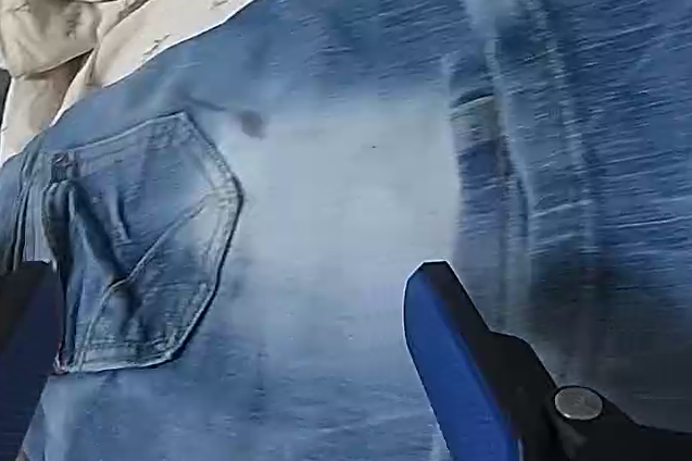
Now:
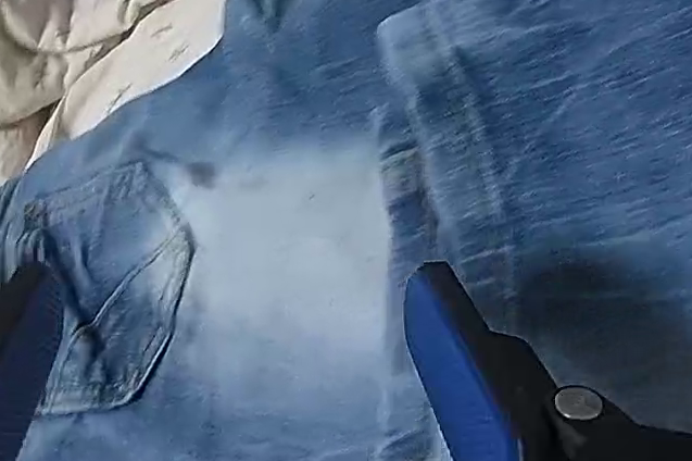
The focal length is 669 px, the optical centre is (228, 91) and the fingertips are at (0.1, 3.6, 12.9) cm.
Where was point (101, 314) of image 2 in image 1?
[138, 269]
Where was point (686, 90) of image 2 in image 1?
out of view
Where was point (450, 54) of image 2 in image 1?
out of view
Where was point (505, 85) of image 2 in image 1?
[590, 30]
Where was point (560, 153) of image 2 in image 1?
[644, 104]
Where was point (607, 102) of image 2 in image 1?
out of view
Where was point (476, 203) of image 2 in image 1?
[556, 153]
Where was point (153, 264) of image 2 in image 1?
[197, 217]
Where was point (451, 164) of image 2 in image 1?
[531, 112]
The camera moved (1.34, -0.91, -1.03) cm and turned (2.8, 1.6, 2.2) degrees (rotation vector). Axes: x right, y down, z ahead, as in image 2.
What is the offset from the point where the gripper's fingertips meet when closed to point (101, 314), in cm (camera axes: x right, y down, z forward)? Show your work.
In image 1: (138, 269)
Lens distortion: too large to triangulate
Depth by eye ≈ 26.3 cm
Right of the camera ≈ -5.3 cm
Down from the camera ≈ 9.2 cm
Offset = (right, down, depth) - fingertips = (-5.3, 9.2, 26.3) - (0.1, 3.6, 12.9) = (-5.4, 5.6, 13.4) cm
If I closed now, would that point be between the fingertips? no
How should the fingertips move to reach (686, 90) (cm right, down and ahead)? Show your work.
In image 1: out of view, so can't triangulate
Depth by eye ≈ 12.4 cm
Right of the camera ≈ 10.2 cm
Down from the camera ≈ 0.0 cm
Offset = (right, down, depth) - fingertips = (10.2, 0.0, 12.4) - (0.1, 3.6, 12.9) = (10.1, -3.6, -0.5) cm
If I closed now, would that point be between the fingertips? no
